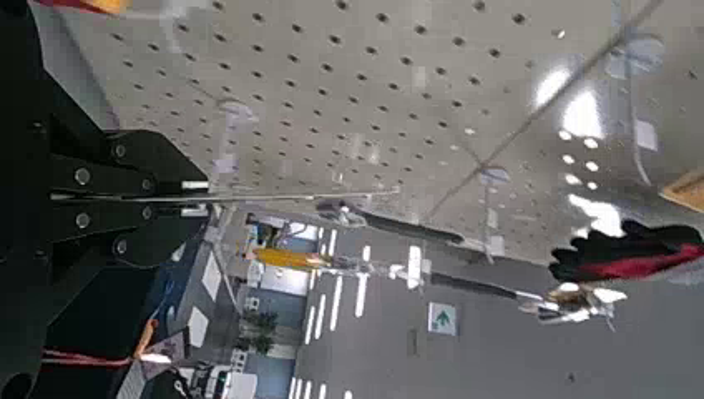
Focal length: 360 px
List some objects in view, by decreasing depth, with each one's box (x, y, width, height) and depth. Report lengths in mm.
1. green potted plant: [251, 334, 23, 22], 5700 mm
2. black and red glove: [550, 219, 154, 64], 368 mm
3. white perforated pegboard: [65, 0, 639, 263], 335 mm

